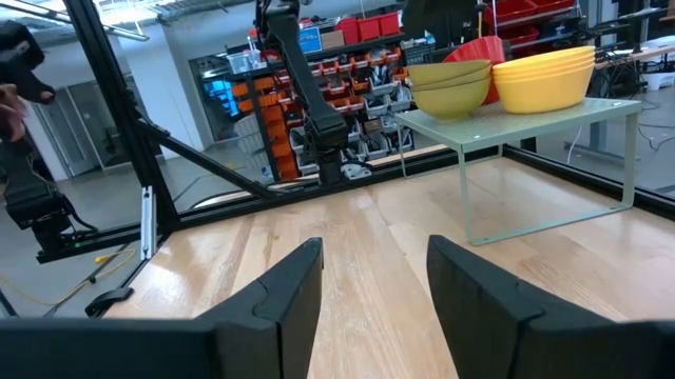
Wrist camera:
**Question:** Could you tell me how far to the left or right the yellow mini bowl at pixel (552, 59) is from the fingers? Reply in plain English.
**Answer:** It comes to 237 millimeters to the right.

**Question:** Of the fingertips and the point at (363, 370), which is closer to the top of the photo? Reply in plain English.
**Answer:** The fingertips are nearer the top of the photo than the point at (363, 370).

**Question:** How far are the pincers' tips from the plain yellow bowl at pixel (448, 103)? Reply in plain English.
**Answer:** I estimate 420 millimeters.

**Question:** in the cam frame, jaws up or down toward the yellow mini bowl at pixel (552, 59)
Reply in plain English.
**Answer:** Up, in the camera frame.

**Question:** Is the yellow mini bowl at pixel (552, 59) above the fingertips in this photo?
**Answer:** Yes.

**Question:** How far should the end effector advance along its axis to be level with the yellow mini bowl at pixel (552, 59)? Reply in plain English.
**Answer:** Around 328 millimeters to go.

